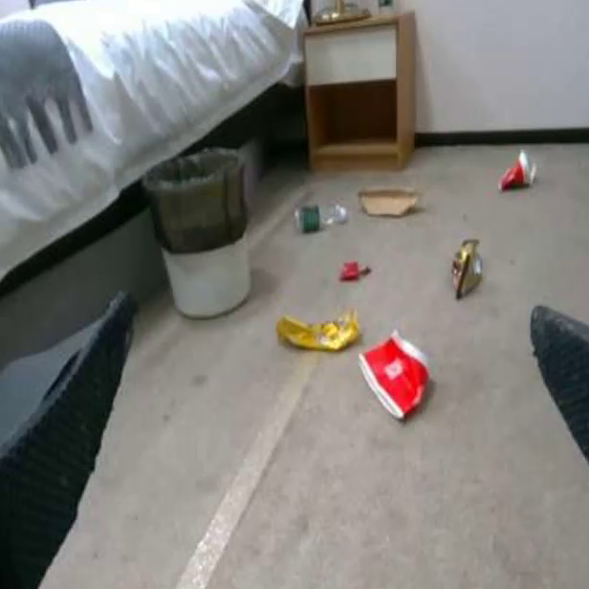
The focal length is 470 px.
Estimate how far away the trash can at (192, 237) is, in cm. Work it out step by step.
Real size ~ 19.8 cm
Edges: (160, 245), (246, 224)
Size in the image = sqrt((246 - 160)**2 + (245 - 224)**2) = 89 px
Depth = focal length * real size / size in the image = 470 * 19.8 / 89 = 104.6 cm
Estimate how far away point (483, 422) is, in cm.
77.5
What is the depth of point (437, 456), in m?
0.732
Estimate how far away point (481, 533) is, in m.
0.618
